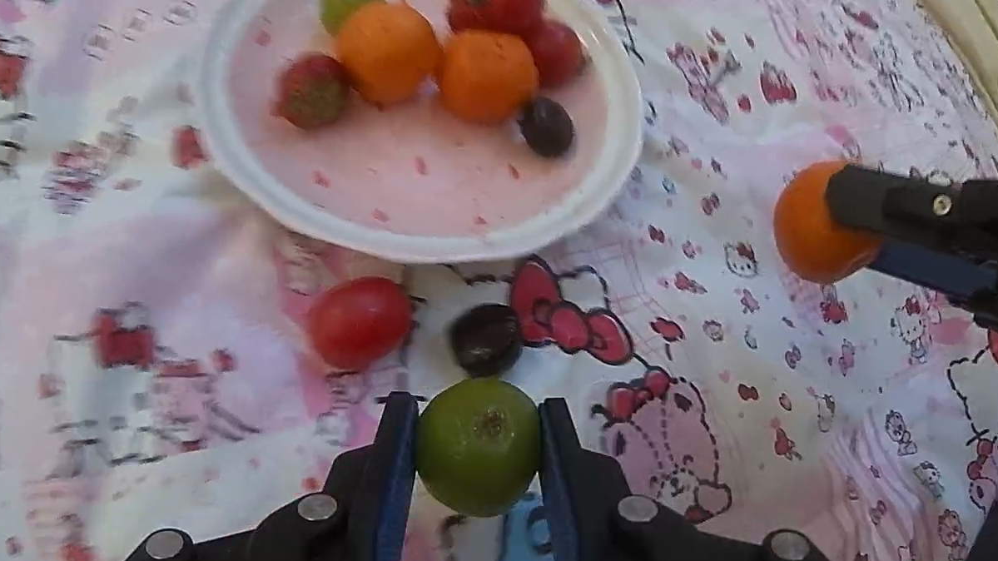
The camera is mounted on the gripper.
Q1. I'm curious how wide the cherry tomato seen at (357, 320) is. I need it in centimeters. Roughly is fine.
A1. approximately 3 centimeters

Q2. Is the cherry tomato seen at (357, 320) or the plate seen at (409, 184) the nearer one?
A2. the cherry tomato

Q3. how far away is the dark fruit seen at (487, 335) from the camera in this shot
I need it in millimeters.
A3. approximately 172 millimeters

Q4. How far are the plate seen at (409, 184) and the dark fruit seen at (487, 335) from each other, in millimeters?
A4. approximately 73 millimeters

